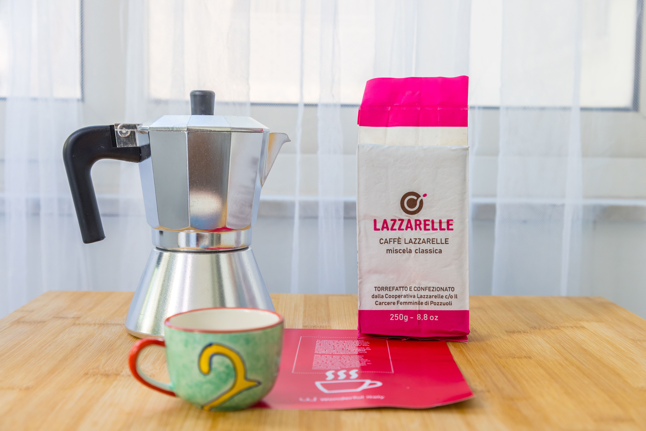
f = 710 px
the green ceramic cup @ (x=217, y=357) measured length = 9 cm.
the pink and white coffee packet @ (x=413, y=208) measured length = 20 cm.
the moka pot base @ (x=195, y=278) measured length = 10 cm.
